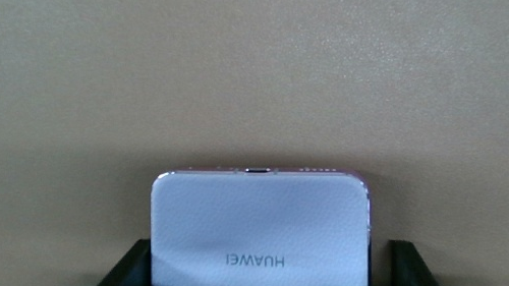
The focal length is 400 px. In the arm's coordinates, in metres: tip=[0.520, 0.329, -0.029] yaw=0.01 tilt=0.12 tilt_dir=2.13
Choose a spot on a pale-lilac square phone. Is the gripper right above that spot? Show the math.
Pale-lilac square phone: pixel (259, 258)
Spot straight below the gripper: (275, 249)
Offset right in the image ≈ 0.000 m
Offset up in the image ≈ 0.011 m (measured parallel to the ground, though from here the point appears below the landing spot)
Image right, in the arm's axes = (cos(yaw), sin(yaw)) = (cos(0.01), sin(0.01)) = (1.000, 0.010)
Image up, in the arm's axes = (-sin(yaw), cos(yaw)) = (-0.010, 1.000)
Move = offset right × image right + offset up × image up = 0.000 × (1.000, 0.010) + 0.011 × (-0.010, 1.000) = (0.000, 0.011) m
New position = tip + move = (0.520, 0.329) + (0.000, 0.011) = (0.520, 0.340) m
Length of the move = √(0.000² + 0.011²) = 0.011 m
Lined up (within 0.02 m)? 0.011 < 0.02, so yes
